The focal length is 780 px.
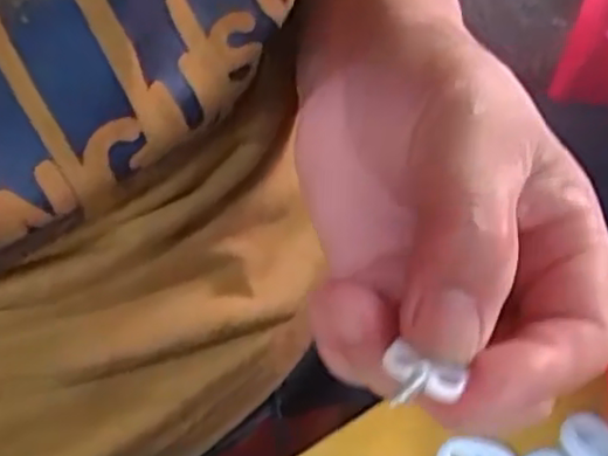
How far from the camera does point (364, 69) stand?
0.215 metres

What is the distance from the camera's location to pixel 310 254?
31.9 centimetres

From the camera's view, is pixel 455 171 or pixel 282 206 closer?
pixel 455 171

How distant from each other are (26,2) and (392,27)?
98 millimetres

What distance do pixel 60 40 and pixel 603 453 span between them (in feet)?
0.600

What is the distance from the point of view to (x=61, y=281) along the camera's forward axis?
24.2 centimetres

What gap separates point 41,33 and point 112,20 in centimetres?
1.9

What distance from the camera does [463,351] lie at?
0.532 ft

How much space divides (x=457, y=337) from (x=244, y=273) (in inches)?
5.31

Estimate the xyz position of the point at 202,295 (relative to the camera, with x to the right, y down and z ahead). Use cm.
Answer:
(-3.6, 2.4, 27.6)

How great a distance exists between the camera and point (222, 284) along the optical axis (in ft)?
0.920

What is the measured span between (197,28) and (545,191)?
11.3 cm

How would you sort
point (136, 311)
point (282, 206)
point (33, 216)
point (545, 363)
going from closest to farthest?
point (545, 363) < point (33, 216) < point (136, 311) < point (282, 206)

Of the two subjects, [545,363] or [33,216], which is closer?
[545,363]

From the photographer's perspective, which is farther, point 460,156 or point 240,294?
point 240,294

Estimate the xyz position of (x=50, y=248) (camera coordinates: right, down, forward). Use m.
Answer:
(-0.075, 0.006, 0.232)

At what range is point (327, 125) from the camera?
0.227 meters

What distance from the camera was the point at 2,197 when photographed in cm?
20.7

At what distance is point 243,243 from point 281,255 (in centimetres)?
2.6

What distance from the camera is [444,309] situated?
16.5 cm

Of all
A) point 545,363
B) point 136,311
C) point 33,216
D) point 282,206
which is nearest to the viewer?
point 545,363

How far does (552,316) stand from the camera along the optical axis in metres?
0.175

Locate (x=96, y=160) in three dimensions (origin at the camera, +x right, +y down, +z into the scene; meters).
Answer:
(-0.058, -0.019, 0.220)
